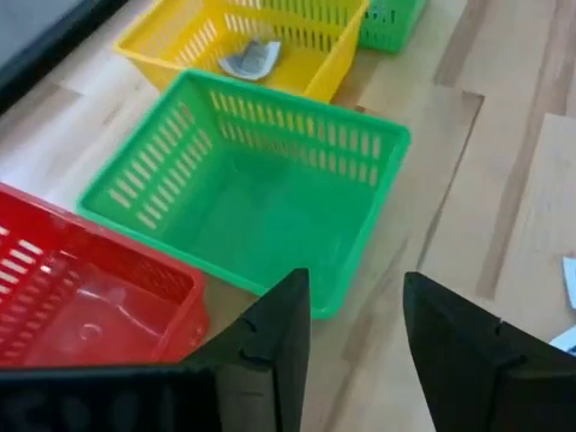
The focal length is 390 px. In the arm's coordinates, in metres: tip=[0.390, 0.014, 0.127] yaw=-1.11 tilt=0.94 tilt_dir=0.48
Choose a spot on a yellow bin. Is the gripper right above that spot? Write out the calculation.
Yellow bin: at (190, 31)
Spot straight below the gripper: (350, 392)
Gap right in the picture ≈ -0.142 m
Gap up in the picture ≈ 0.312 m
Picture right, in the arm's axes = (cos(yaw), sin(yaw)) = (cos(-1.11), sin(-1.11)) = (0.445, -0.896)
Picture up, in the arm's axes = (-sin(yaw), cos(yaw)) = (0.896, 0.445)
Move = gap right · picture right + gap up · picture up = -0.142 · (0.445, -0.896) + 0.312 · (0.896, 0.445) = (0.216, 0.266) m
Target = tip + move = (0.390, 0.014) + (0.216, 0.266) = (0.606, 0.280) m
Distance to move = √(0.216² + 0.266²) = 0.343 m
Lined up (within 0.02 m)? 0.343 ≥ 0.02, so no
